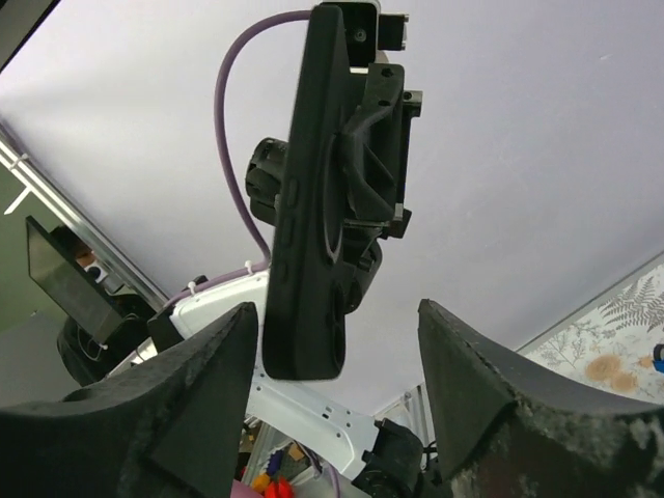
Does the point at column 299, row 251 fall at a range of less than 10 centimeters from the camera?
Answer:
No.
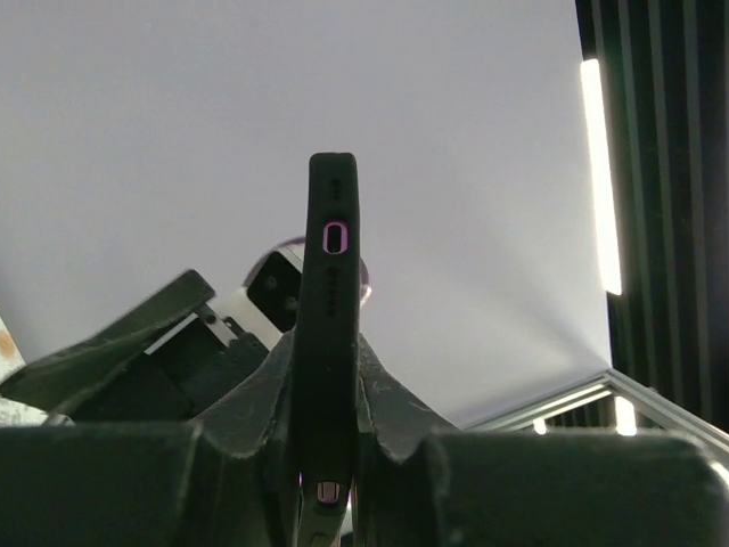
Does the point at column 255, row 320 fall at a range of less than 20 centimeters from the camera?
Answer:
No.
